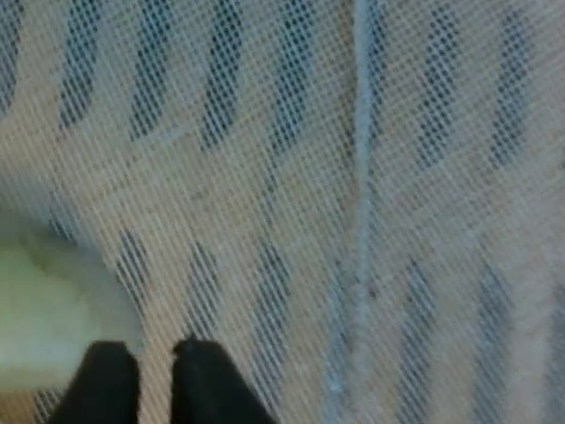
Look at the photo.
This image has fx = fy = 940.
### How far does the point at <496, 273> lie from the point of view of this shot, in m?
Its depth is about 0.20 m.

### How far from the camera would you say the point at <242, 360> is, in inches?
Close to 7 in.

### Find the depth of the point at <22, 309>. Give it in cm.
The depth is 18 cm.

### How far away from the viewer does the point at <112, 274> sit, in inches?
7 in.

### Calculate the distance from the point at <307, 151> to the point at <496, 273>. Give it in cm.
My estimate is 4 cm.

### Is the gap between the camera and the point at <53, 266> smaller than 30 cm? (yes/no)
Yes

